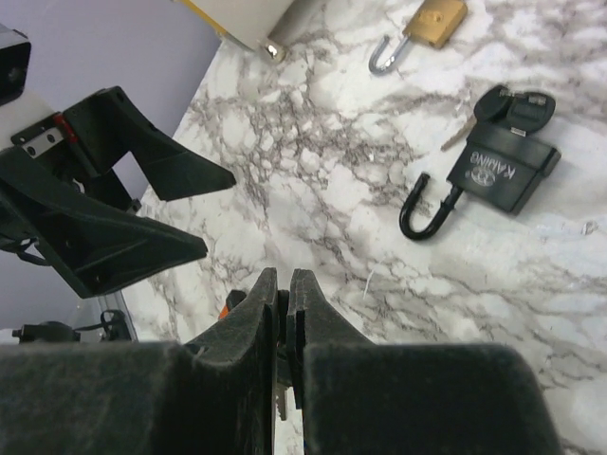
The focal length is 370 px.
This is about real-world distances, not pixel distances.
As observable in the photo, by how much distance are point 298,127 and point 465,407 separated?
438 mm

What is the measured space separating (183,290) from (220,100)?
31.1cm

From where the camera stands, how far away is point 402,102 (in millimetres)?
349

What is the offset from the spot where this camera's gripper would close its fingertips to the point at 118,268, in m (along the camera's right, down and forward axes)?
(-0.115, 0.007, 0.092)

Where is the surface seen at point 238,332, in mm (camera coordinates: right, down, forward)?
(-15, 23, 83)

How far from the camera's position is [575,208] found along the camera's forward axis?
0.761 feet

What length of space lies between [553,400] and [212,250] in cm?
39.5

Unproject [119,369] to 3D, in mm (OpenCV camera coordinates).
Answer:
(-16, 12, 32)

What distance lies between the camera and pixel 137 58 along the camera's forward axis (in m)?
0.640

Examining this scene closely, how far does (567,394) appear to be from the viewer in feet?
0.686

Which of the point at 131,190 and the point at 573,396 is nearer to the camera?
the point at 573,396

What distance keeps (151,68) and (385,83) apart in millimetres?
478

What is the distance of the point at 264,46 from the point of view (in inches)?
19.86

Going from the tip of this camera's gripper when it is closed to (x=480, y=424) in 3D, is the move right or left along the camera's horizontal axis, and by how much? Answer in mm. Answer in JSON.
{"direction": "right", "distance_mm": 21}

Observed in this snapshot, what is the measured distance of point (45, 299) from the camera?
2.477 ft

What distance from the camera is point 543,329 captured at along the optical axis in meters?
0.225

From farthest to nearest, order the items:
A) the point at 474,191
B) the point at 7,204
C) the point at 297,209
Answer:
the point at 297,209 → the point at 474,191 → the point at 7,204

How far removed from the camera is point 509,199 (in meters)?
0.239

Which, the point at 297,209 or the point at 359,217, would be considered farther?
the point at 297,209

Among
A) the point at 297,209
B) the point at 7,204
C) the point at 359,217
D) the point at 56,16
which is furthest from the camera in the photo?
the point at 56,16

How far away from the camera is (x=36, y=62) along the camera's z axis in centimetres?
57.1

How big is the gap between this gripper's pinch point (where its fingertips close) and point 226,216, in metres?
0.364

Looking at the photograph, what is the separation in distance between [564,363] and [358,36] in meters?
0.372

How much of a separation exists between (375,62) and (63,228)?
0.324 m

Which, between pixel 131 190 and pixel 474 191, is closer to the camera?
pixel 474 191

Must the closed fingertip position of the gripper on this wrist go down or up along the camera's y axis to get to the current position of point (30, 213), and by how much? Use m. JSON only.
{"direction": "up", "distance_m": 0.027}

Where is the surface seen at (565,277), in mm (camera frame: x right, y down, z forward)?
(159, 29, 225)
